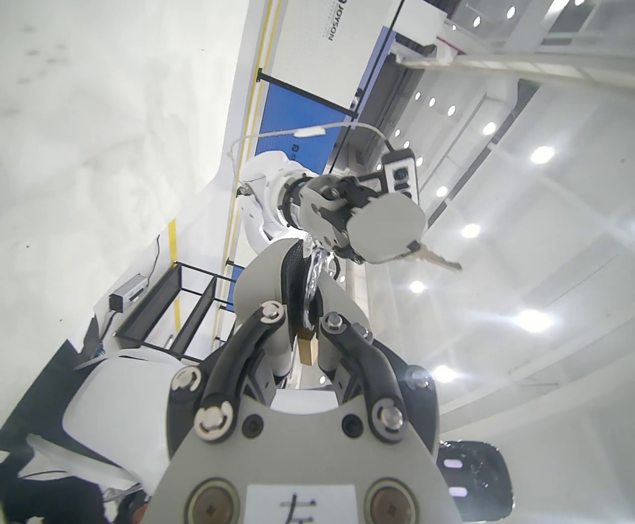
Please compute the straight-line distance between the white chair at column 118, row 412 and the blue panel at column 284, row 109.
307.5 cm
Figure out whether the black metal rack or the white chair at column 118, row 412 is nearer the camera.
the white chair
